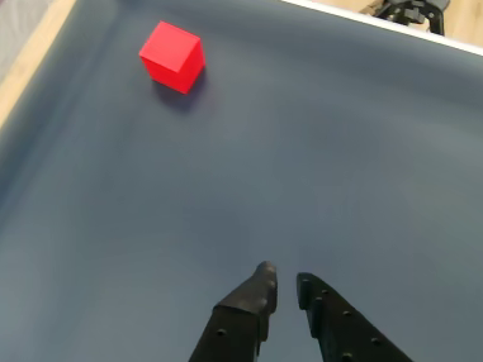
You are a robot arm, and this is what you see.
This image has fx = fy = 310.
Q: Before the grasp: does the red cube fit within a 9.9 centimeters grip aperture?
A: Yes
